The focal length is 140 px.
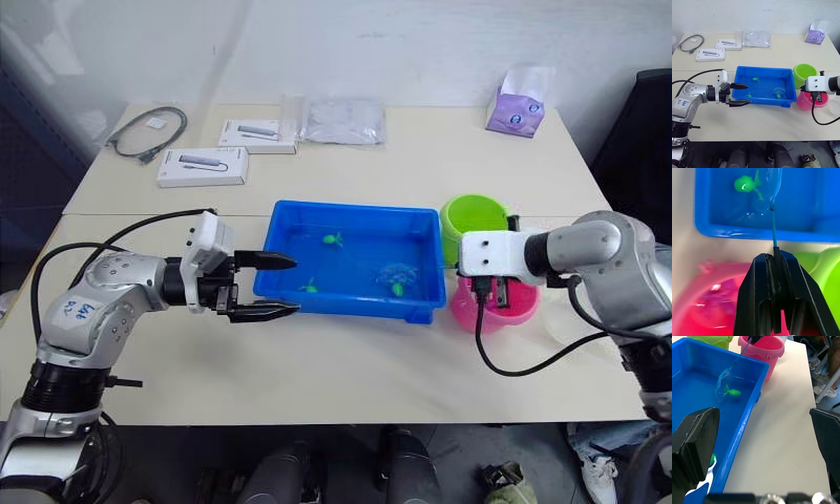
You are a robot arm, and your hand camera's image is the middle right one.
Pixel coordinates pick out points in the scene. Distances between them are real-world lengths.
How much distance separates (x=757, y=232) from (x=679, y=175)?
0.122m

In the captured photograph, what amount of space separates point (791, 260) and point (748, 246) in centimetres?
13.1

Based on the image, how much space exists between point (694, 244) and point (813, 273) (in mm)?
150

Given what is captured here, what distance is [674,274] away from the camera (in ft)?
0.583

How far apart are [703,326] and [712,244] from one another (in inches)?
4.11

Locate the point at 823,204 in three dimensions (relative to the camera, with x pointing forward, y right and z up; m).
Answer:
(0.213, 0.109, 0.076)

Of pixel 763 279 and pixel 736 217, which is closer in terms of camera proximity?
pixel 763 279

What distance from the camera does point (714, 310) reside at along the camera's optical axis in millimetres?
179

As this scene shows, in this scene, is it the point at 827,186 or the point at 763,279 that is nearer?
the point at 763,279

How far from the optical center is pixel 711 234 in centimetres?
13.3

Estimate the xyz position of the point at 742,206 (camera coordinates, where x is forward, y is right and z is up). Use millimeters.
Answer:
(185, -19, 62)

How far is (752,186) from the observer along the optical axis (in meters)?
0.174

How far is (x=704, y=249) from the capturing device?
185 millimetres

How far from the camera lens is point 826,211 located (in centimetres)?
20.9

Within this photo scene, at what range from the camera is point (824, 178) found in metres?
0.210

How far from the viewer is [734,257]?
0.194 meters

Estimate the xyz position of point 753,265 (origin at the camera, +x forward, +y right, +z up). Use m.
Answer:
(0.073, -0.002, -0.007)

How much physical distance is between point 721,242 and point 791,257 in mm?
132

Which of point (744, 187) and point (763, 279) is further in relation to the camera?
point (744, 187)

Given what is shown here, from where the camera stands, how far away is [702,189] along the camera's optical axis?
0.124 meters

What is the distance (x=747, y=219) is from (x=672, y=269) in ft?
0.381
